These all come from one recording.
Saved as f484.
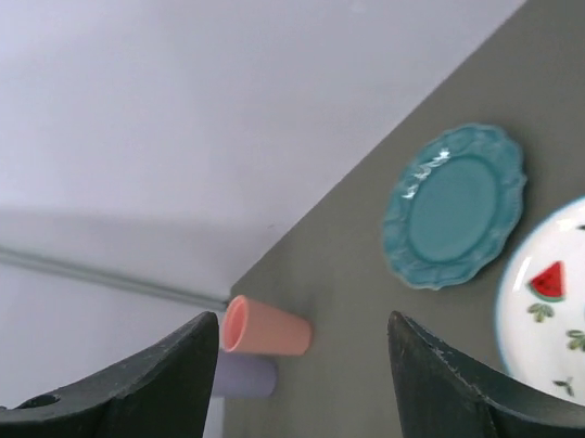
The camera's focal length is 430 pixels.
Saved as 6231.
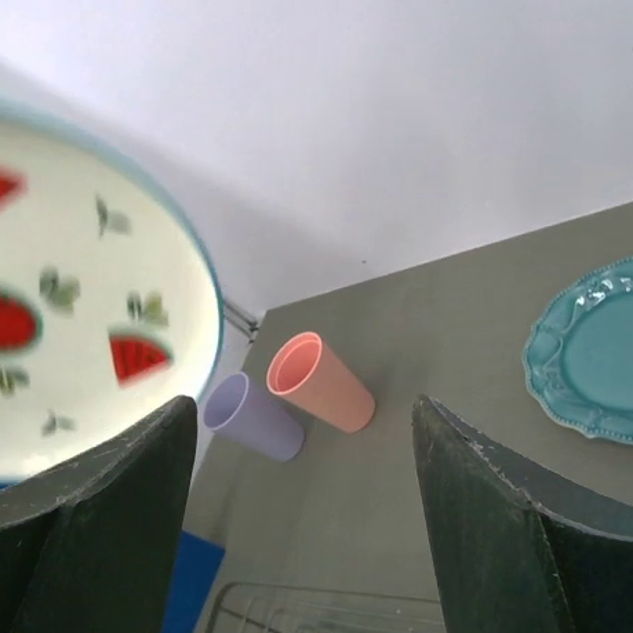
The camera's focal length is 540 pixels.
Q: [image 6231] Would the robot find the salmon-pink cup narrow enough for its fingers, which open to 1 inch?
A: no
